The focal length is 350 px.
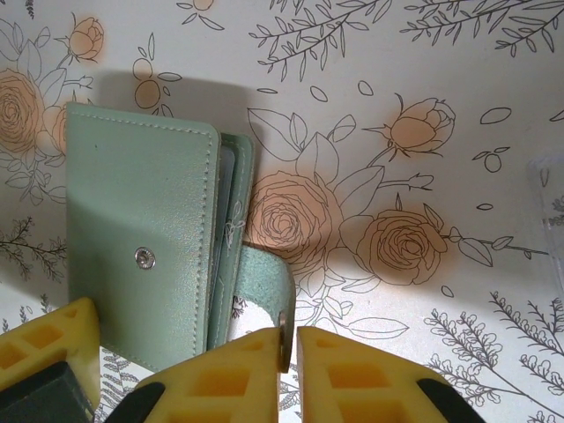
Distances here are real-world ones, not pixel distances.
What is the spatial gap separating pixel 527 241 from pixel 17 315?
238 millimetres

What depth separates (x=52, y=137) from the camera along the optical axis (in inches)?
6.26

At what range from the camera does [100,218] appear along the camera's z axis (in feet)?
0.432

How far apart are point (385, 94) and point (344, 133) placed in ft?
0.058

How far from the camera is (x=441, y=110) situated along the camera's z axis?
4.17 inches

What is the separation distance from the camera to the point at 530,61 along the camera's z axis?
0.097 metres

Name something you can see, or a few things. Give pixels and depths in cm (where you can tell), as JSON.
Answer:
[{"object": "card holder", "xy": [142, 239], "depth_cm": 12.5}, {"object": "clear plastic sheet", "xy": [551, 212]}]

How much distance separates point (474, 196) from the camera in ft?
0.348

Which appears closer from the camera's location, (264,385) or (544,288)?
(264,385)

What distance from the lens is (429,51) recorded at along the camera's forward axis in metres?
0.105

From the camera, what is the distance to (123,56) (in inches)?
5.52

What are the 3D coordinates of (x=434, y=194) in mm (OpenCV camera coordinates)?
(48, -5, 110)

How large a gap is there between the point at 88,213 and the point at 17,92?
0.081 meters

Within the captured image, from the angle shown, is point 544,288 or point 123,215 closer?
point 544,288

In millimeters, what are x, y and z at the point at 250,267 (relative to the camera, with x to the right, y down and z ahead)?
(-13, 21, 132)

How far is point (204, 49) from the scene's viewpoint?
0.128 m

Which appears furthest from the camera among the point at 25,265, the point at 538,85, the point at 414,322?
the point at 25,265

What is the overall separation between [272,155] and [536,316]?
0.100 m
